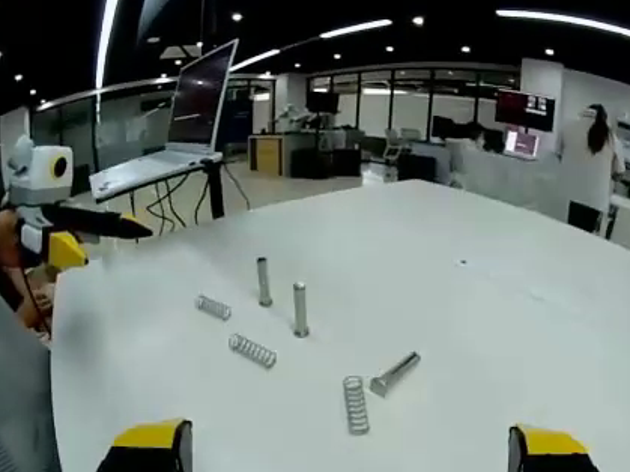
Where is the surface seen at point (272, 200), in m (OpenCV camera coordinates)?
(-0.543, -0.464, 4.092)

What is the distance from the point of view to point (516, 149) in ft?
9.11

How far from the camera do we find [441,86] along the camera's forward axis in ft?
17.55

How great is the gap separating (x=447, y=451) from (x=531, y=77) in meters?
6.25

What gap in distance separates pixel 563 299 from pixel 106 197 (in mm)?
762

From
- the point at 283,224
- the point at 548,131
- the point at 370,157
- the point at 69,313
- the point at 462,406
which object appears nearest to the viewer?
the point at 462,406

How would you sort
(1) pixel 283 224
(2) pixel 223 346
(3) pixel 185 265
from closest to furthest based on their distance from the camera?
(2) pixel 223 346 < (3) pixel 185 265 < (1) pixel 283 224

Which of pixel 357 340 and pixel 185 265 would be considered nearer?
pixel 357 340

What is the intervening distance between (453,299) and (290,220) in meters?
0.40

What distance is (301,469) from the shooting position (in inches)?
6.80

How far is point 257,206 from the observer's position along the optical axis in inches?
151.95

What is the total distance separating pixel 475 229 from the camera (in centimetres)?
65.1

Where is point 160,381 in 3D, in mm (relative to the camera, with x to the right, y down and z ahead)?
(-148, 128, 249)

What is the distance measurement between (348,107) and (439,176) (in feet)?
9.53

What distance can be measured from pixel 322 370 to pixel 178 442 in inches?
7.99

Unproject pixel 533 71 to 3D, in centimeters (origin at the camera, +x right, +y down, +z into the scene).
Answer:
(368.5, -316.5, 414.0)

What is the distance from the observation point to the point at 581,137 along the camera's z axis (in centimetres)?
152.3

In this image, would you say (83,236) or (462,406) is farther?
(83,236)

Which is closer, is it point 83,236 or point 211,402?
point 211,402

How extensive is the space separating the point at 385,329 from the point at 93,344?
1.118 ft

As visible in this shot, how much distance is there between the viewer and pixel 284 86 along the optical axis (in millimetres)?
6339

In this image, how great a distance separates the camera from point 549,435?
65 millimetres

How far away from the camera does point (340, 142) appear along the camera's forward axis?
228.26 inches
